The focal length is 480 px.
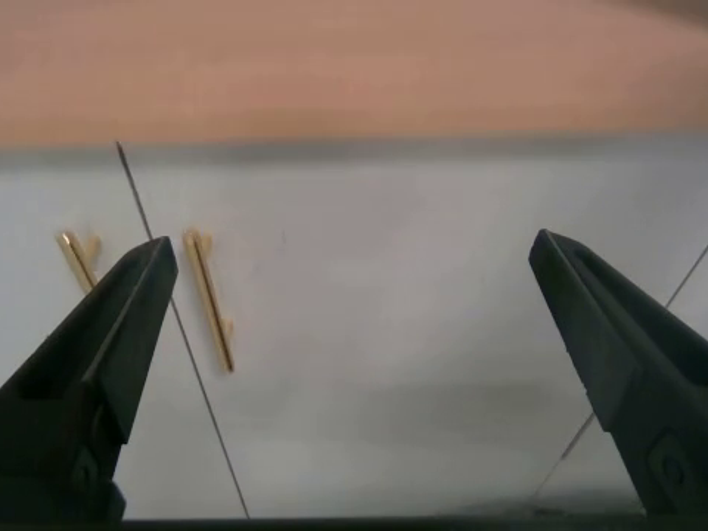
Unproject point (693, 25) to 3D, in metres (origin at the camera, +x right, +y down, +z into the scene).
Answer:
(0.258, -0.182, 0.383)

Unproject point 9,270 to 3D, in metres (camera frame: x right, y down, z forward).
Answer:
(-0.249, 0.004, 0.328)

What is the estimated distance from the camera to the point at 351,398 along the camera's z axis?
501 mm

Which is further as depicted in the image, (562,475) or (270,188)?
(562,475)

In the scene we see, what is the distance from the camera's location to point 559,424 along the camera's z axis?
0.578 metres

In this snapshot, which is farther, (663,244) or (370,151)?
(663,244)

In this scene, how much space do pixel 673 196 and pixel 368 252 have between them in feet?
0.672

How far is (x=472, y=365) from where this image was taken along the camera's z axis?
46.6cm

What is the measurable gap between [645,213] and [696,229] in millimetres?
50

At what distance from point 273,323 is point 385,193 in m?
0.156

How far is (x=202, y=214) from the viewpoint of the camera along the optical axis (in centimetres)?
30.6

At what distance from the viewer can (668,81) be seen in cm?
30.1

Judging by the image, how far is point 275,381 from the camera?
46.6cm

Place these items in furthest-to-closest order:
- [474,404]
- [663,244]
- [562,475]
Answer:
[562,475] → [474,404] → [663,244]

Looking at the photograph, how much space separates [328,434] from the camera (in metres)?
0.562

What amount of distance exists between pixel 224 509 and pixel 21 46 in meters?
0.688

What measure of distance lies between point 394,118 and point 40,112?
0.201 m

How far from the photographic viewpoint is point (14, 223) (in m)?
0.297

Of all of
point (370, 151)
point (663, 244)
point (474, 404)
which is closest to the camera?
point (370, 151)

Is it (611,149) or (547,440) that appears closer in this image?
(611,149)

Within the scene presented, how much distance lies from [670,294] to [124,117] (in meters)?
0.428

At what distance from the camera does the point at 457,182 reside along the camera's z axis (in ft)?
0.997

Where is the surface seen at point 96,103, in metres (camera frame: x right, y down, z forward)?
(-0.150, -0.094, 0.268)
